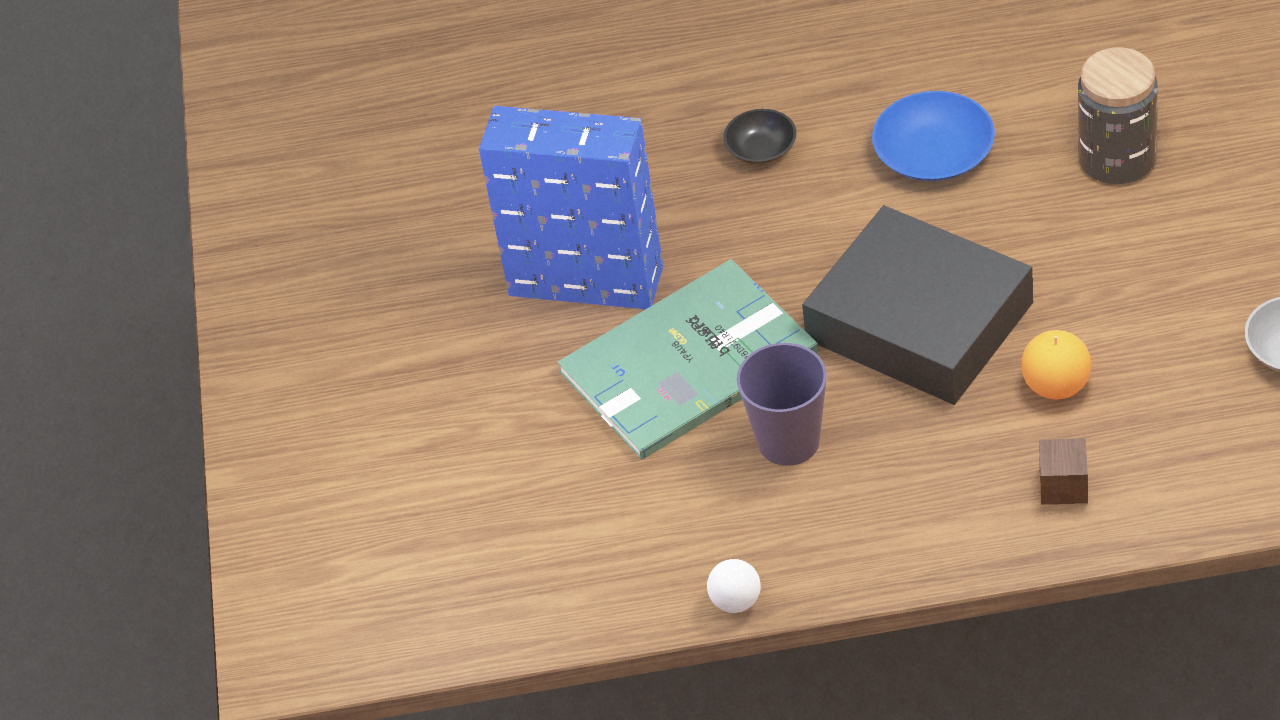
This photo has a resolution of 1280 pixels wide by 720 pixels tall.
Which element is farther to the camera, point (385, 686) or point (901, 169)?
point (901, 169)

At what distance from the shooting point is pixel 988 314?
3.21 m

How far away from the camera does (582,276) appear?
3.31 m

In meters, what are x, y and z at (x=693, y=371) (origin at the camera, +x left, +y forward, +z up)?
(-0.053, 3.252, -0.011)

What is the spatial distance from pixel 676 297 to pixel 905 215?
0.25m

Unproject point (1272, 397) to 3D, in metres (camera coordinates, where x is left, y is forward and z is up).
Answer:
(-0.614, 3.172, -0.036)

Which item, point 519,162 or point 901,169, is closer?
point 519,162

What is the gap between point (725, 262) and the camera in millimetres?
3342

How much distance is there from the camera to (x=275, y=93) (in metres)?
3.60

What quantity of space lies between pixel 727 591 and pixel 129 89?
6.056 ft

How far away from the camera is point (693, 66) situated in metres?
3.55

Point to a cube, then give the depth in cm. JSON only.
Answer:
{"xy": [1063, 471], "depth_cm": 308.5}

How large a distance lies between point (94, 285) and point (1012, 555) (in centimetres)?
169.1

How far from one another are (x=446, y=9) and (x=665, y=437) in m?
0.69

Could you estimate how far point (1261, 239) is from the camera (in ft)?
10.85

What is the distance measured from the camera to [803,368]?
3.16m

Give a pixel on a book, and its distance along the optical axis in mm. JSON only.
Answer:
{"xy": [679, 358], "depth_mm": 3265}

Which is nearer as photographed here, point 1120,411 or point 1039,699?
point 1120,411

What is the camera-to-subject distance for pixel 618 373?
3.26 meters
